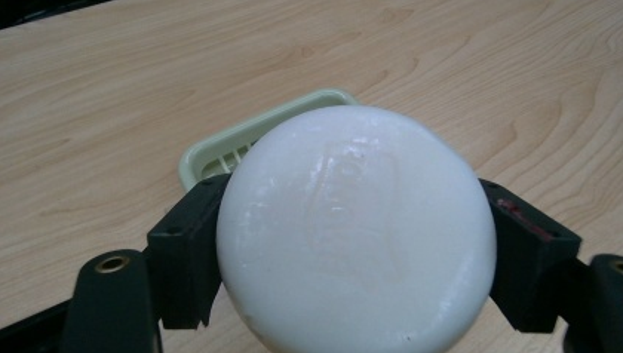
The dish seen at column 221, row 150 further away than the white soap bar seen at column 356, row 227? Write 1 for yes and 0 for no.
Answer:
1
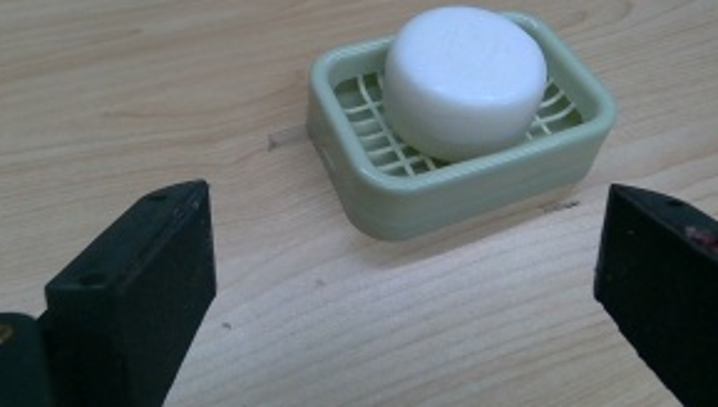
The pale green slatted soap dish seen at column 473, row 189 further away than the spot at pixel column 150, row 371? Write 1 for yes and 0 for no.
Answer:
1
